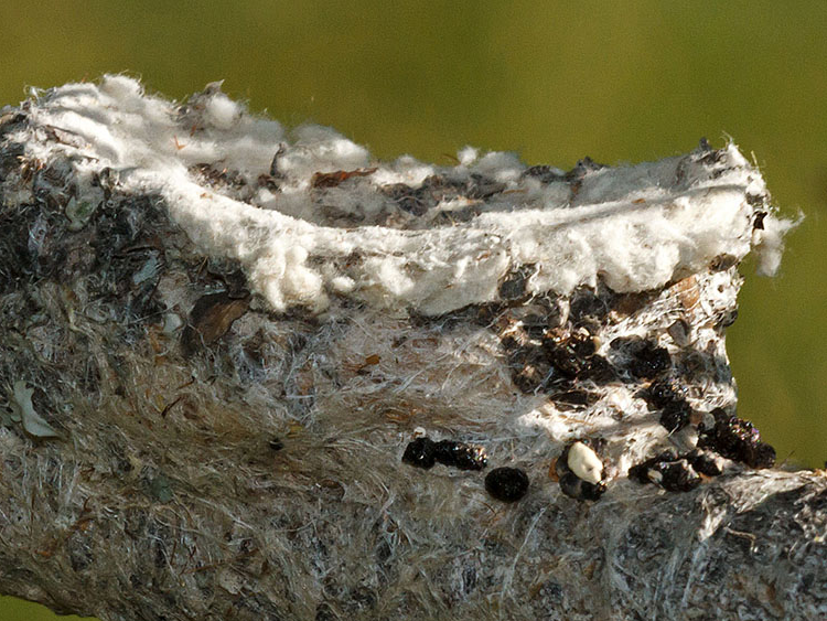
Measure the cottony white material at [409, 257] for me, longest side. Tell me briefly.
Looks like 4.8 centimetres.
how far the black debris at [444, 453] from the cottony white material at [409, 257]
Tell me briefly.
Around 1.2 centimetres, point to point.
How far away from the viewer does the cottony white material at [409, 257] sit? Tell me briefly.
It's about 9.4 centimetres away.
